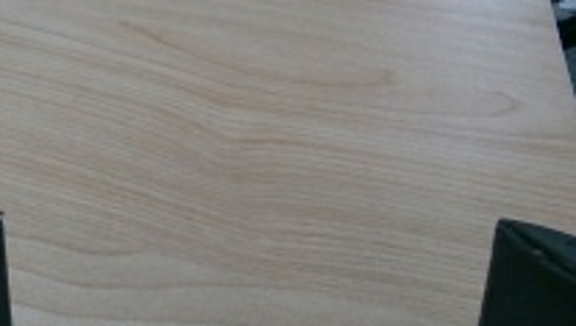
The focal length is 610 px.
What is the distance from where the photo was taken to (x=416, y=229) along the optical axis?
0.18m

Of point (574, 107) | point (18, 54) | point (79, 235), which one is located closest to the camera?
point (79, 235)

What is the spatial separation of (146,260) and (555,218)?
0.12 meters

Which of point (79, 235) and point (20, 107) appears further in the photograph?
point (20, 107)

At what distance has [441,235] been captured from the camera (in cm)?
17.6

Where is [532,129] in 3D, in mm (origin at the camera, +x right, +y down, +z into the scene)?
(78, -10, 214)

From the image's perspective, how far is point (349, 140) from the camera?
196mm

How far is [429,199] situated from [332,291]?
0.05 metres

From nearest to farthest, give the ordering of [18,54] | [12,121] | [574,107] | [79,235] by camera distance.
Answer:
[79,235] < [12,121] < [18,54] < [574,107]

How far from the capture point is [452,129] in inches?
8.16

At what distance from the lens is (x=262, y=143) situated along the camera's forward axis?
0.619 feet

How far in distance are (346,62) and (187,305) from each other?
11.3cm

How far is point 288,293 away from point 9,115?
0.335 feet

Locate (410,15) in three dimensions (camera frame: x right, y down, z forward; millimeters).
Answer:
(46, -56, 249)

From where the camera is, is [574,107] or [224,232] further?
[574,107]

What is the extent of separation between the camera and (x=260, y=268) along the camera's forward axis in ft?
0.52

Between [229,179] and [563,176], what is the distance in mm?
103

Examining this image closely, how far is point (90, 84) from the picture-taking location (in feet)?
0.64

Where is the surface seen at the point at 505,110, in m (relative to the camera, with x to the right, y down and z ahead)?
(0.071, -0.017, 0.219)

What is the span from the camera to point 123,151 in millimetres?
177

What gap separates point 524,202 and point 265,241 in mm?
80

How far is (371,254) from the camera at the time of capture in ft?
0.55

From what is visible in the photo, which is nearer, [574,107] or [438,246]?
[438,246]
